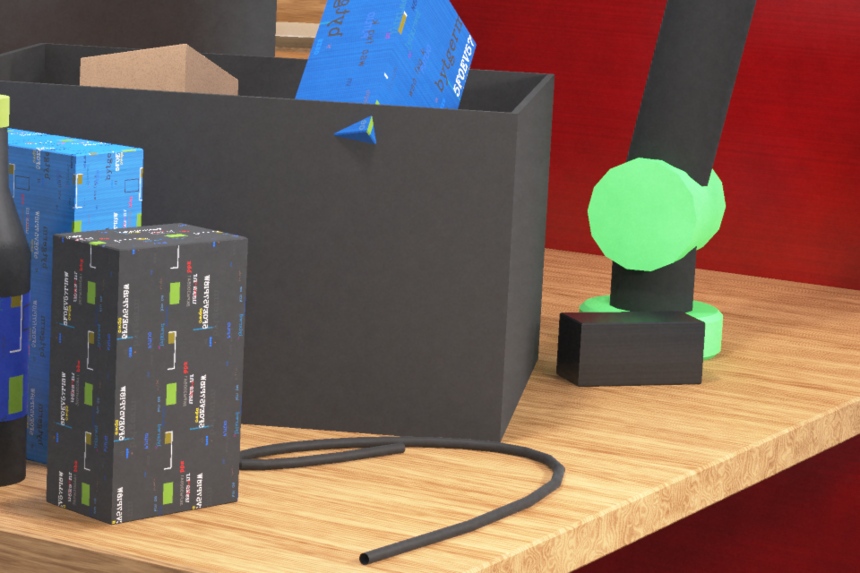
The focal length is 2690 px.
Pick the nearer of the surface at (18, 259) and the block at (630, 348).
surface at (18, 259)
Could you check which is nearer to the camera, the box at (145, 371) or the surface at (627, 323)?
box at (145, 371)
Compute the depth difference, the surface at (841, 155) minus the surface at (546, 372). Answer in meters.
0.44
Which sits closer to the camera, the surface at (399, 354) or the surface at (613, 196), in this frame?
surface at (399, 354)
In this picture, how far from the camera is the surface at (740, 460) in meters?
1.80
